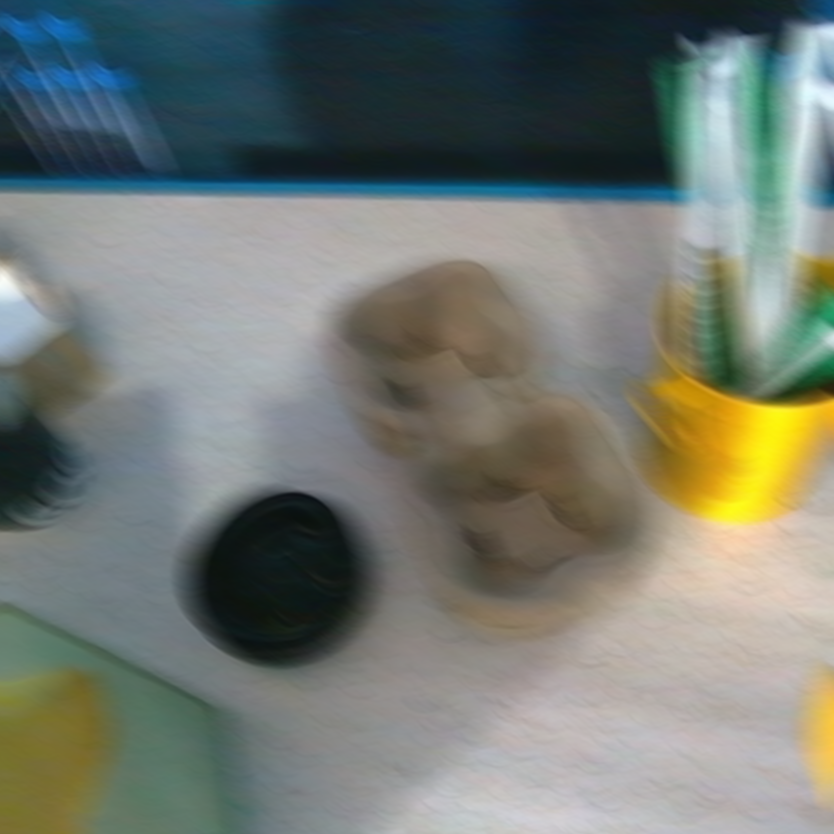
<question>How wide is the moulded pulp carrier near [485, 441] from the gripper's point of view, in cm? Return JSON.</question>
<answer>{"value_cm": 9.6}</answer>
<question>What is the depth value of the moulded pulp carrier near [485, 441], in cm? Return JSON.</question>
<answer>{"value_cm": 35.3}</answer>
